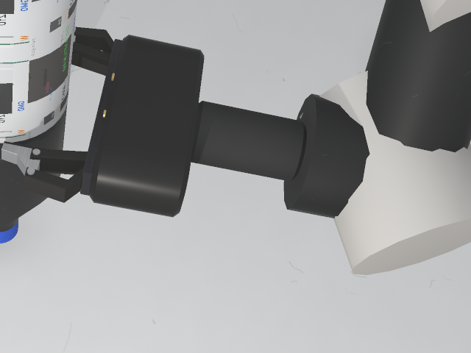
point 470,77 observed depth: 50.1 centimetres
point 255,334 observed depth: 65.3 centimetres
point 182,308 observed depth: 65.5 centimetres
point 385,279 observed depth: 67.7 centimetres
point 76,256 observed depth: 66.4 centimetres
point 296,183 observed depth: 54.4 centimetres
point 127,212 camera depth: 68.1 centimetres
